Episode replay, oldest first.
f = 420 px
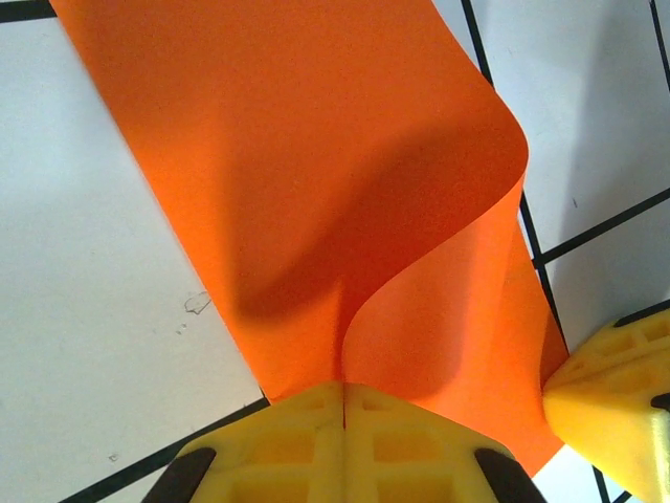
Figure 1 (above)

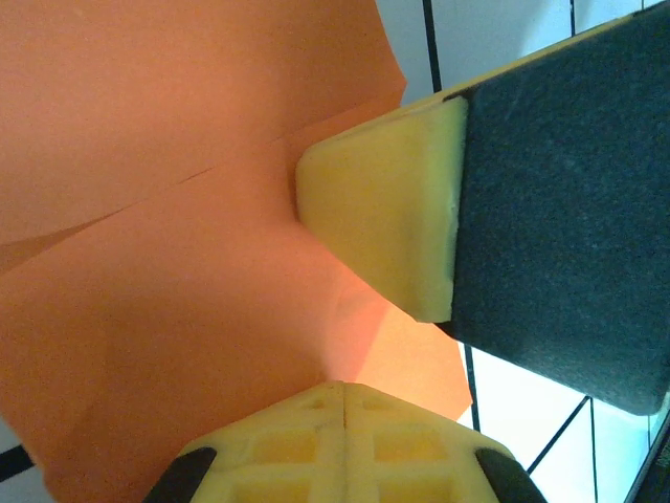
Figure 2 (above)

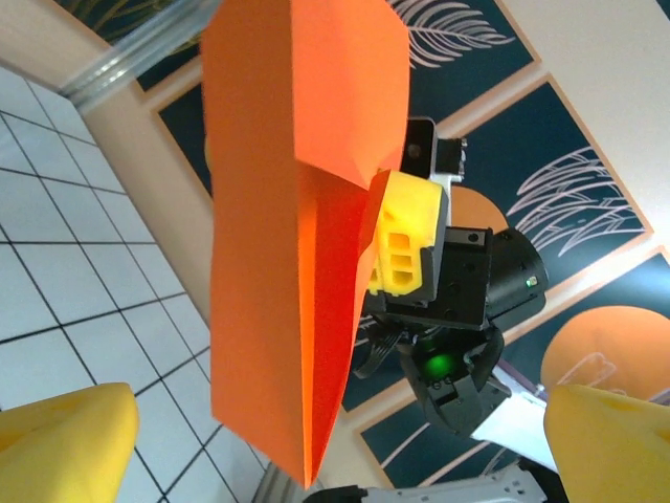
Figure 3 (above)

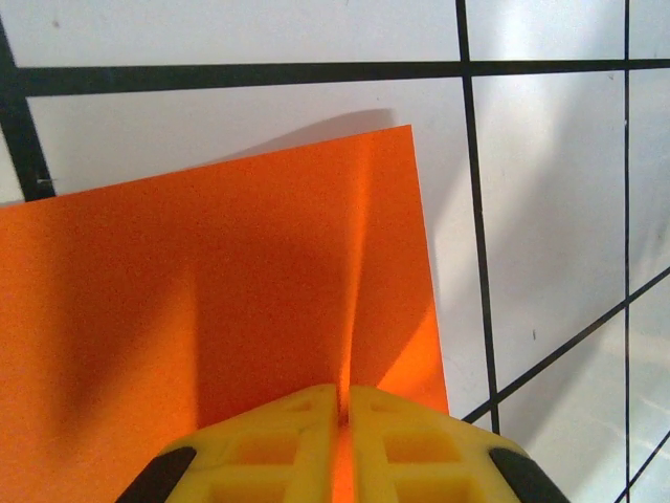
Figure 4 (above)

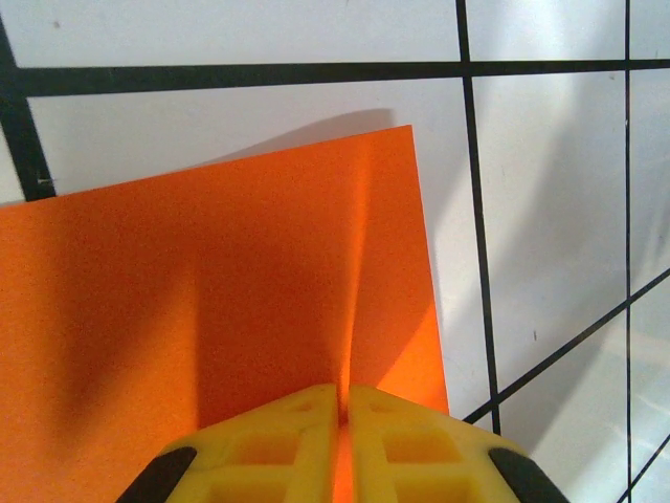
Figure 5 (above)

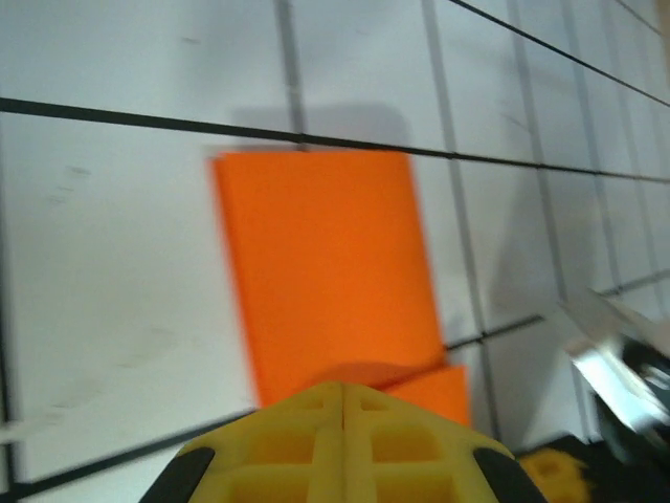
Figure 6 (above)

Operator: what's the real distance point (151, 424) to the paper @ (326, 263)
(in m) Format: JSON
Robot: {"result_m": 0.080}
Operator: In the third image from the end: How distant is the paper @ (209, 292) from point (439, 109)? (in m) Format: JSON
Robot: {"result_m": 0.073}
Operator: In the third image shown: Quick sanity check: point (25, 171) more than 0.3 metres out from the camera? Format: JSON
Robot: {"result": true}
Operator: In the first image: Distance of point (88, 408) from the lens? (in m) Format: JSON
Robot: {"result_m": 0.088}
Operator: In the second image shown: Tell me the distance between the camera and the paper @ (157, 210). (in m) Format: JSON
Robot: {"result_m": 0.069}
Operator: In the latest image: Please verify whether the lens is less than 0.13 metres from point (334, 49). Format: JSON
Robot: {"result": false}
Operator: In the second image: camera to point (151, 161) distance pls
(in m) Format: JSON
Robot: {"result_m": 0.068}
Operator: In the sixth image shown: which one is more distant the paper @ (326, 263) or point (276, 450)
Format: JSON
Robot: {"result": "paper @ (326, 263)"}
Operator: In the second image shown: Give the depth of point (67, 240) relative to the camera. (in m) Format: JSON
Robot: {"result_m": 0.061}
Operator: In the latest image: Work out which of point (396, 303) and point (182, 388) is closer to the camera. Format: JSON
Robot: {"result": "point (182, 388)"}
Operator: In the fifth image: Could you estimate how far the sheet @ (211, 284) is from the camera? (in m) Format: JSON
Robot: {"result_m": 0.075}
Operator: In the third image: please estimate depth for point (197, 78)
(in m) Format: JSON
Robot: {"result_m": 0.769}
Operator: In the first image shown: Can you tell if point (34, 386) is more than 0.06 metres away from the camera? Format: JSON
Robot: {"result": true}
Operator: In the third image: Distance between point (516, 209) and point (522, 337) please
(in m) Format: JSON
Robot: {"result_m": 0.220}
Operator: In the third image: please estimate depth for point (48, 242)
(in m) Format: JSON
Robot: {"result_m": 0.470}
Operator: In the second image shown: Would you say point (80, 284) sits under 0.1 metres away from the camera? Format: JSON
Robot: {"result": true}
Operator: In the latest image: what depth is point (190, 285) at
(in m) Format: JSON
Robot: {"result_m": 0.133}
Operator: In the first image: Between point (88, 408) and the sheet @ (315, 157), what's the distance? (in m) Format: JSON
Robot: {"result_m": 0.079}
